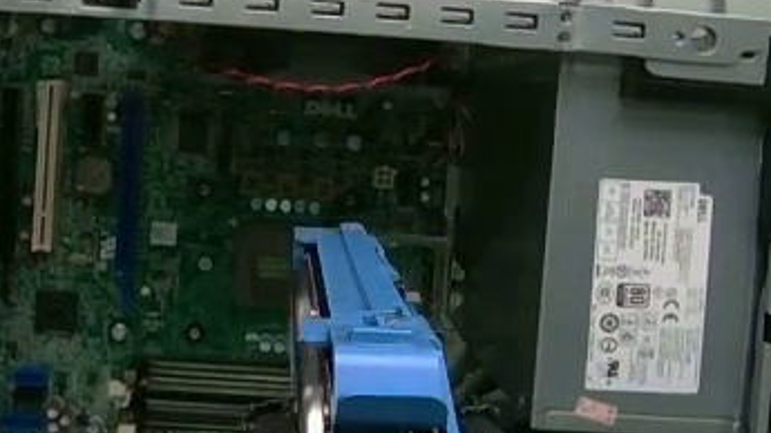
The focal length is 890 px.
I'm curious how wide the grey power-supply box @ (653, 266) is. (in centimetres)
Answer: 7.7 centimetres
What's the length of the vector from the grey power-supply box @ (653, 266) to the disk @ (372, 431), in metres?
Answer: 0.216 metres
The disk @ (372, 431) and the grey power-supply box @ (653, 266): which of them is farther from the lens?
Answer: the grey power-supply box
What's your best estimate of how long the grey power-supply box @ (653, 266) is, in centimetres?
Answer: 12.1 centimetres
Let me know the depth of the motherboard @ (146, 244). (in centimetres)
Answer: 45.4 centimetres
